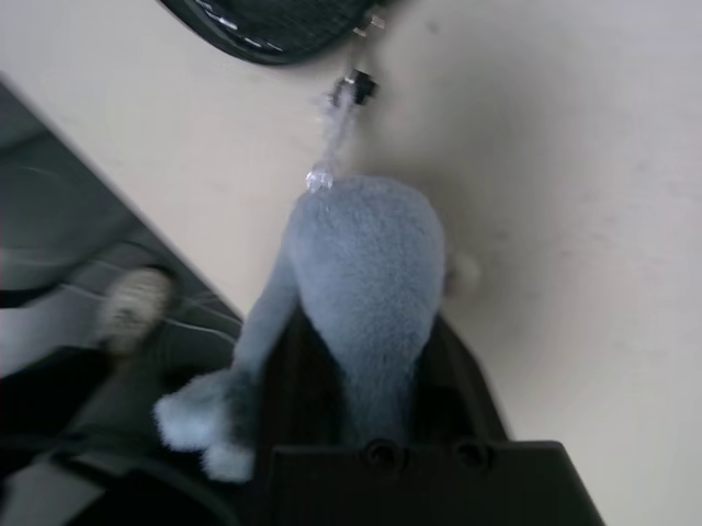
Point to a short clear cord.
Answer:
(337, 132)

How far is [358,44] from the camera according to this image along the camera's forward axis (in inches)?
6.55

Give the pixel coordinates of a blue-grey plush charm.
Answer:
(366, 241)

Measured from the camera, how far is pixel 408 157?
7.13 inches
